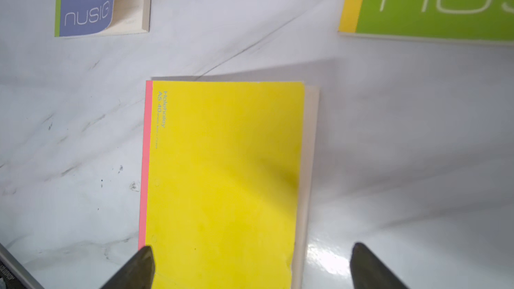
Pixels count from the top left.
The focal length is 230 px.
Along the tool's pointing axis, how far past the tip is the yellow cover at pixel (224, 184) (centimetres)? Answer in JSON. -> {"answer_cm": 7}
left/right distance from the fingertips to the yellow cover
In centimetres, please. Answer in JSON. Count right as positive. -> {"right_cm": -2}
